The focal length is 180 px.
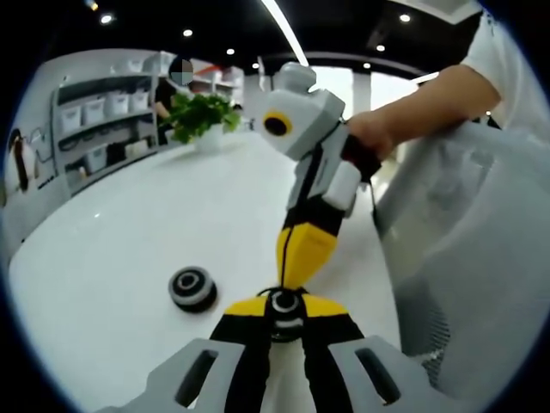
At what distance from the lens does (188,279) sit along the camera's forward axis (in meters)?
0.137

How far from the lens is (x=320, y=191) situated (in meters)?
0.125

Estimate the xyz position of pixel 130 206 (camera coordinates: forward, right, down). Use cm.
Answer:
(31.0, -34.0, -1.3)

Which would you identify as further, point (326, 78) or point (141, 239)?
point (326, 78)

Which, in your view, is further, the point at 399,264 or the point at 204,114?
the point at 204,114

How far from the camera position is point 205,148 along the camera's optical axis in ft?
2.454

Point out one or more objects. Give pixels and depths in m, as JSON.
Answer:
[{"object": "wheel", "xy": [287, 320], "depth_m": 0.106}]

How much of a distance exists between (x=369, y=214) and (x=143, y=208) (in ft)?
1.376

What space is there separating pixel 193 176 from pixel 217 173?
2.71 inches

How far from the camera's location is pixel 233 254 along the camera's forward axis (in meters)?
0.195

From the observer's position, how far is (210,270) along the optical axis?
172 millimetres

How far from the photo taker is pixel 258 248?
0.204m

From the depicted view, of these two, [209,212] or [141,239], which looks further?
[209,212]

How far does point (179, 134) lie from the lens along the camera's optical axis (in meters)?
0.669

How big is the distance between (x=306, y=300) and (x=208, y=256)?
131 millimetres

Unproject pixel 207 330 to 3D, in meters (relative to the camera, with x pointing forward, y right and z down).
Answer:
(0.114, -0.058, 0.094)

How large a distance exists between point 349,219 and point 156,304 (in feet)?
0.858

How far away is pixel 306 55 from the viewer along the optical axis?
3.411 m
